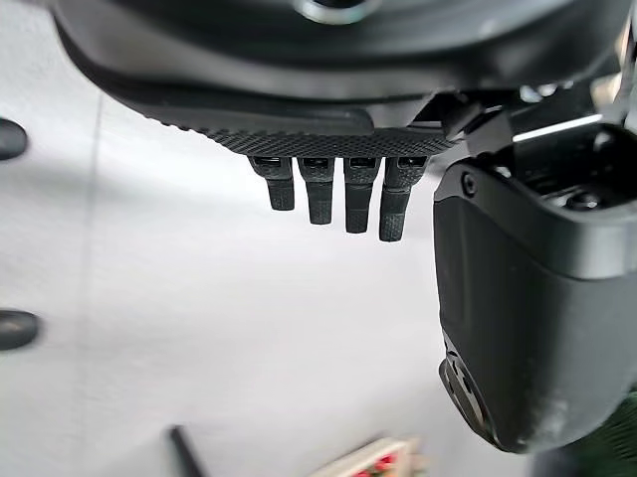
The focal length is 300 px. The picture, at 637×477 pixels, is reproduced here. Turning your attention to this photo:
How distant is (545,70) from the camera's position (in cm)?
4.9

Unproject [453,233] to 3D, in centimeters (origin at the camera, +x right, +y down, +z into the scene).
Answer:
(3.3, -0.4, 8.5)

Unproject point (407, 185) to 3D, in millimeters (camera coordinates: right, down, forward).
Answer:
(33, -29, 137)

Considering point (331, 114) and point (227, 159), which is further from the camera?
point (227, 159)

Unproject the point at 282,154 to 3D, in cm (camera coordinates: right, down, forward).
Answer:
(-1.8, -3.1, 10.1)

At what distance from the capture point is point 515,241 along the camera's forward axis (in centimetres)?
6.2

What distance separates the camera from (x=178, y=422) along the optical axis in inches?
25.68

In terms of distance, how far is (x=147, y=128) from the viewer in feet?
1.720

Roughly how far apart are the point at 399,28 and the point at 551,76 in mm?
27

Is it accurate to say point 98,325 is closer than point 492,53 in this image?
No

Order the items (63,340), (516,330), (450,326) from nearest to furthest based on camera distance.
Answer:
(516,330) < (450,326) < (63,340)

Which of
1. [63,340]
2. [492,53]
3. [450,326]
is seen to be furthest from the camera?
[63,340]

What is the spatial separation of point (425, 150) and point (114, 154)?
1.917 feet

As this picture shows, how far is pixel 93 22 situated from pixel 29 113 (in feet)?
1.916

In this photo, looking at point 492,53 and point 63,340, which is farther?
point 63,340

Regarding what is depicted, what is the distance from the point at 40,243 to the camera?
1.528ft

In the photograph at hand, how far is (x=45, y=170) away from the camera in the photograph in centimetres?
45.4

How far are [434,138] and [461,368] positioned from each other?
0.071 m

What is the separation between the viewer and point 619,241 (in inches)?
1.99

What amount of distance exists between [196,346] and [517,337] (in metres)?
0.701

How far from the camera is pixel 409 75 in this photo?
5.0 centimetres

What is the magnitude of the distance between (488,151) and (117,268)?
63.3 centimetres

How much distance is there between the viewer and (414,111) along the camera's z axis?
60 mm
